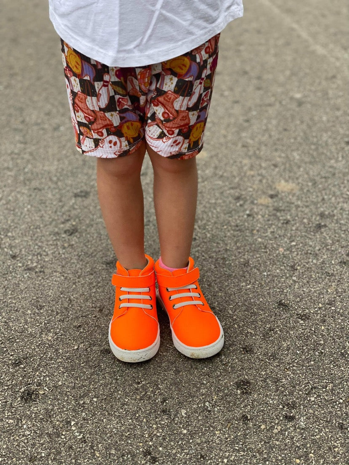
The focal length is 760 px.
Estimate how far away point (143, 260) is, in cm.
112.7
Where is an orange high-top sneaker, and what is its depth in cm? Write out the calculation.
Location: (135, 314)
Edge pixels: (133, 361), (146, 255)
Span in pixels = √((146 − 133)² + (361 − 255)²) = 107 px
Actual span ≈ 15.4 cm
Distance = focal length × actual span ÷ span in pixels = 760 × 15.4 ÷ 107 = 109.4 cm
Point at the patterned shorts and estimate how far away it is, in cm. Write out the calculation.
Location: (140, 102)
Edge pixels: (71, 108), (210, 98)
Span in pixels = √((210 − 71)² + (108 − 98)²) = 139 px
Actual span ≈ 17.9 cm
Distance = focal length × actual span ÷ span in pixels = 760 × 17.9 ÷ 139 = 97.9 cm
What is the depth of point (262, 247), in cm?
128.2
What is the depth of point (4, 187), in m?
1.46
